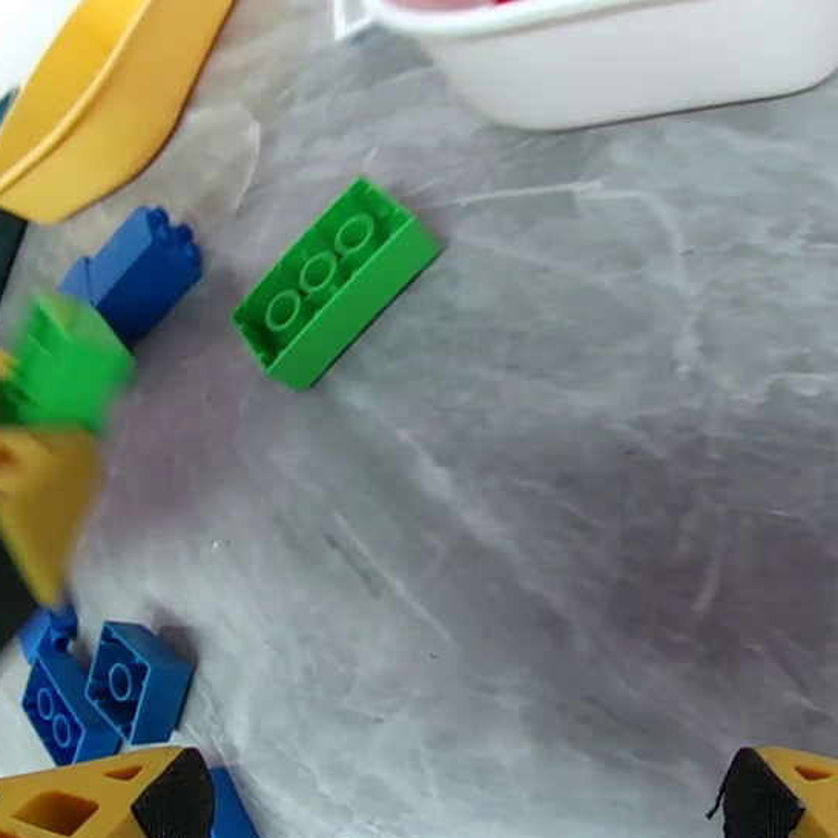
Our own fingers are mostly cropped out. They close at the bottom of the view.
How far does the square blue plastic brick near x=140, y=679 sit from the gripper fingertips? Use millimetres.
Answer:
Close to 150 millimetres.
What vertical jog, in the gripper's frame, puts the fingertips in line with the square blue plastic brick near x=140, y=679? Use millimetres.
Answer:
The gripper's vertical error to the square blue plastic brick near x=140, y=679, expressed in its own frame, is 65 millimetres down.
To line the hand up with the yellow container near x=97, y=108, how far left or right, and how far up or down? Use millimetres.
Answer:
Approximately 180 millimetres to the left and 133 millimetres up.
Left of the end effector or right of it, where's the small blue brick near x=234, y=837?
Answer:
Confirmed: left.
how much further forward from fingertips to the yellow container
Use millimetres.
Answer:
About 236 millimetres, forward only.
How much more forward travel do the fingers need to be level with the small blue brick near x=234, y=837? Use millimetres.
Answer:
Approx. 40 millimetres.
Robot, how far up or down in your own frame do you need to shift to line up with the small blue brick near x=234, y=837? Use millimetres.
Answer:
Roughly 95 millimetres down.
